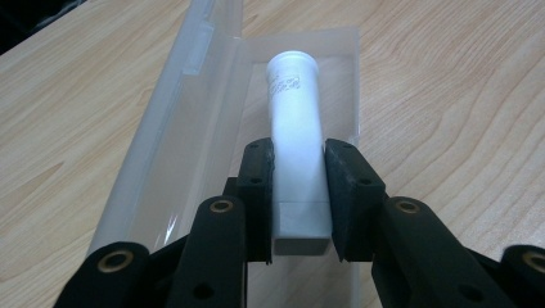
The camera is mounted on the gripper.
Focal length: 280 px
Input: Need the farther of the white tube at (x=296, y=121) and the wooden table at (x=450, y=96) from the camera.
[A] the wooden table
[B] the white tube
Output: A
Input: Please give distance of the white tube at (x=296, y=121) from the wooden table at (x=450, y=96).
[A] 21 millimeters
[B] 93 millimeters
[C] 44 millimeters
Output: B
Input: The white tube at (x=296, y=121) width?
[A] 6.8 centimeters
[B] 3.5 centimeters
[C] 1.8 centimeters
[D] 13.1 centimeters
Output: C
